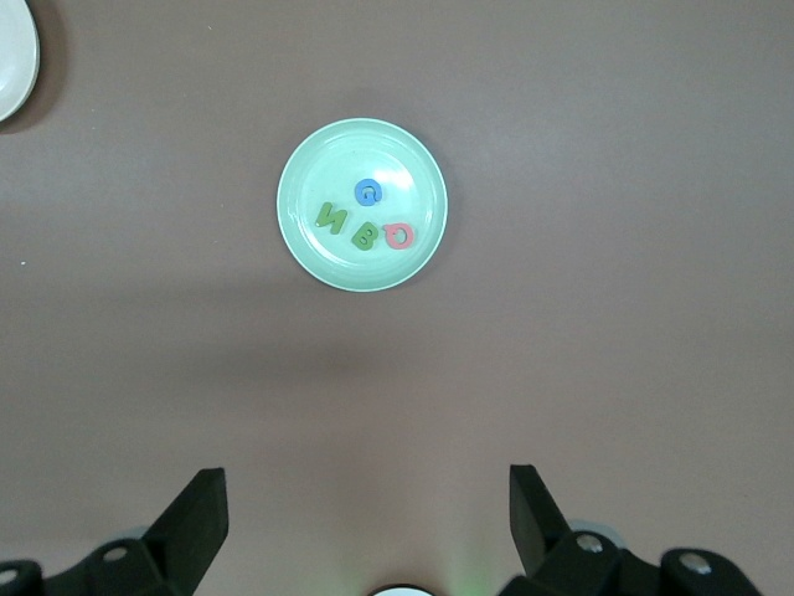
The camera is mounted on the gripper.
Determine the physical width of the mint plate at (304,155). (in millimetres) 198 mm
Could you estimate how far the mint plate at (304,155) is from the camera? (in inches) 21.8 in
